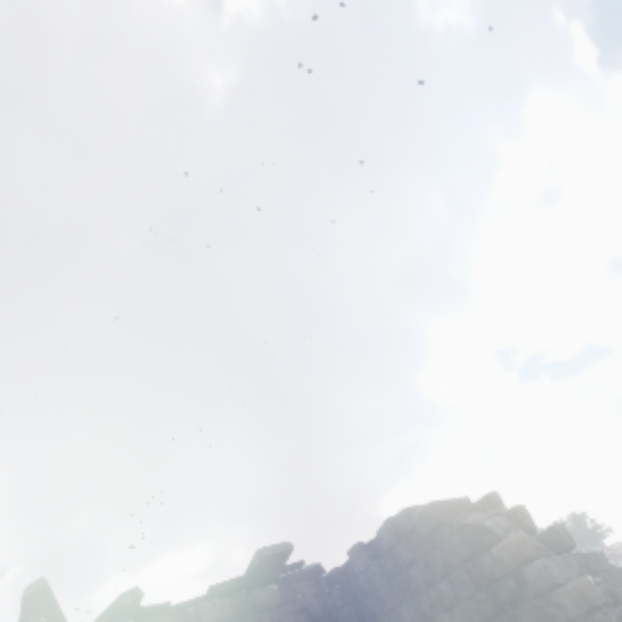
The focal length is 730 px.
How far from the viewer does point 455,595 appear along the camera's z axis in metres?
9.79

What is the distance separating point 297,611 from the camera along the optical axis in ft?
38.4

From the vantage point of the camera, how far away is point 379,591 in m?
11.3

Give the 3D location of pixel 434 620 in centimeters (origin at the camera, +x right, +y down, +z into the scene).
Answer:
(182, 466, 1012)

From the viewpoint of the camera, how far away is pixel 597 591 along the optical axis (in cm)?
797

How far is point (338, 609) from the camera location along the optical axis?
1172 cm

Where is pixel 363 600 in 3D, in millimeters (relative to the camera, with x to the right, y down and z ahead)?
(891, 4998, 11661)

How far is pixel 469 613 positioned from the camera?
9533 mm

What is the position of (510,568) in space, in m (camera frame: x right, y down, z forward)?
(2.54, 3.36, 8.87)

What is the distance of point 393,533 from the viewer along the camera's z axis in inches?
428

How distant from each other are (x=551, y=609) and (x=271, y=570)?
5306 mm

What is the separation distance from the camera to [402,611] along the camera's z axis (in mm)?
10764

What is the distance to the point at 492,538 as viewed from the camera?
9233 millimetres
